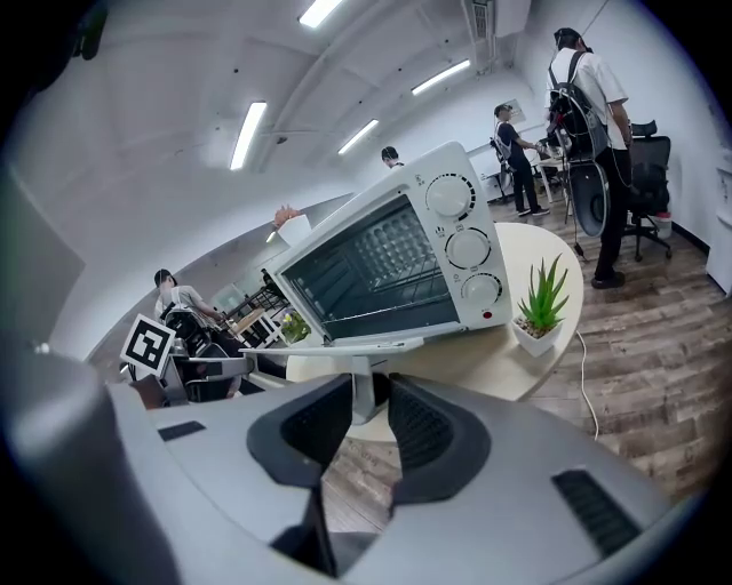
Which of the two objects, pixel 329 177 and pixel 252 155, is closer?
pixel 252 155

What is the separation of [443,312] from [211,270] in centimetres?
500.0

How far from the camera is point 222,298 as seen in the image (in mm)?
3498

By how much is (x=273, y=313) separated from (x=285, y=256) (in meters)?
3.72

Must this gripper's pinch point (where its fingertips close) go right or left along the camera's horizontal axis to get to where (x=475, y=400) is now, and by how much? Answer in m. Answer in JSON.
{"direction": "right", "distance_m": 0.054}

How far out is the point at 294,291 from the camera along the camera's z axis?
385 millimetres

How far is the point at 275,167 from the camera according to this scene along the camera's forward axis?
330.9cm

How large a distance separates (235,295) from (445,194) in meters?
4.97

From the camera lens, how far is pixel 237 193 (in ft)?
9.12

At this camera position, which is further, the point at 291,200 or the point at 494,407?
the point at 291,200

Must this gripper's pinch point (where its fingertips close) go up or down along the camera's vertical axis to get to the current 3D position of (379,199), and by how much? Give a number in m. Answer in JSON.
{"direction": "up", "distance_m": 0.167}

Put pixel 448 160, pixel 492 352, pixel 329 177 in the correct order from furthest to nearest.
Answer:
pixel 329 177 → pixel 492 352 → pixel 448 160

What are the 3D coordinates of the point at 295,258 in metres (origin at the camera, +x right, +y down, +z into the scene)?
(-0.145, -0.061, 0.315)

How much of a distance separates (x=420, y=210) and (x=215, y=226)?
399.8 cm

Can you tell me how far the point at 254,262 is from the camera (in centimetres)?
401.0

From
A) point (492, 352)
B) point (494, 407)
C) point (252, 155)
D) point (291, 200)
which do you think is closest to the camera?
point (494, 407)

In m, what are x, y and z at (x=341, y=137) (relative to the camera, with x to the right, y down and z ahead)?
(-0.748, -3.854, 3.491)

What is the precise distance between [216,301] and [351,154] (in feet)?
17.97

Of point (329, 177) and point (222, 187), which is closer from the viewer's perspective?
point (222, 187)

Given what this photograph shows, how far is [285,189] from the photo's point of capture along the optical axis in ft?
11.69

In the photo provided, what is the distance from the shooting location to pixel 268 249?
14.017ft

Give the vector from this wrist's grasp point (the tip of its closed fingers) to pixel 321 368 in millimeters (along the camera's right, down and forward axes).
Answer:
(-117, 143, 298)

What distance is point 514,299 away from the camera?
10.79 inches

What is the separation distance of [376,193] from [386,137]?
17.673ft

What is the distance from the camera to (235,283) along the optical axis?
12.112 feet

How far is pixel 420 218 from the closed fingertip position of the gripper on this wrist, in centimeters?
17.9

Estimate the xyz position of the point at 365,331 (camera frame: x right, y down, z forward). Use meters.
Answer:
(-0.013, 0.095, 0.388)
